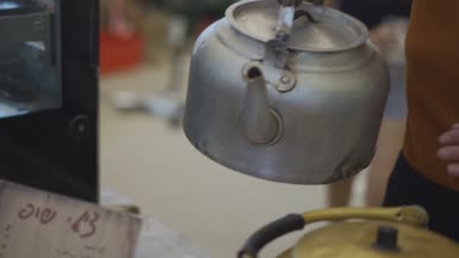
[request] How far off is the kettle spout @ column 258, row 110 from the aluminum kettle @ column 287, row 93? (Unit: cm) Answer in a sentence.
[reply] The actual distance between the aluminum kettle @ column 287, row 93 and the kettle spout @ column 258, row 110 is close to 3.9 centimeters.
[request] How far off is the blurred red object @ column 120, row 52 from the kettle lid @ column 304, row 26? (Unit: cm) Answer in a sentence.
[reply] The actual distance between the kettle lid @ column 304, row 26 and the blurred red object @ column 120, row 52 is close to 297.2 centimeters.
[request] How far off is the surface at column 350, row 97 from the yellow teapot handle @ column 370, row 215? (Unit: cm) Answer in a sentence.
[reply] The actual distance between the yellow teapot handle @ column 370, row 215 and the surface at column 350, row 97 is close to 12.8 centimeters.
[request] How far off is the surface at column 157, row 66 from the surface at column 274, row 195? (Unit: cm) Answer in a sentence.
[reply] The actual distance between the surface at column 274, row 195 and the surface at column 157, row 66 is close to 142.6 centimeters.
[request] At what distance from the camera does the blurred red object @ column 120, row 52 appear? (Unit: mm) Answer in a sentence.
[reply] The camera is separated from the blurred red object @ column 120, row 52 by 4170 millimeters.
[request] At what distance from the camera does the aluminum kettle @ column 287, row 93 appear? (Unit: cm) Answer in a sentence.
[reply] The aluminum kettle @ column 287, row 93 has a depth from the camera of 113.8 centimeters.
